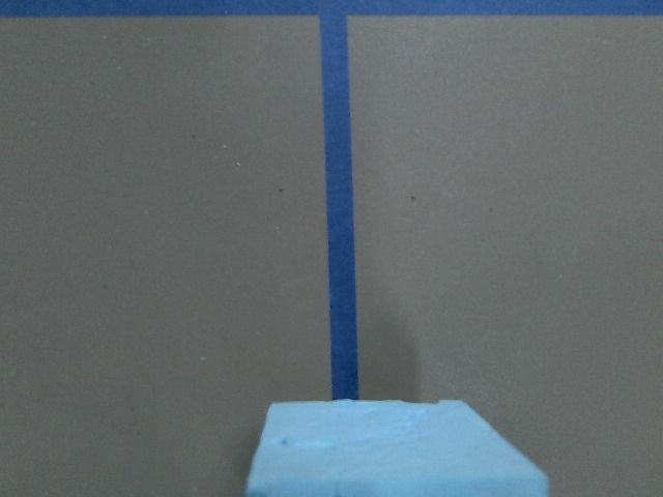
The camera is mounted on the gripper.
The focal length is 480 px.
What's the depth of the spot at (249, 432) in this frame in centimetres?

about 17.4 cm

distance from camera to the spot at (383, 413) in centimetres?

about 14.1 cm

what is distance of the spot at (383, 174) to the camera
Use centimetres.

about 17.7 cm

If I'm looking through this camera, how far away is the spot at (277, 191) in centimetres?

about 17.4 cm

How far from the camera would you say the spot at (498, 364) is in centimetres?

about 18.1 cm

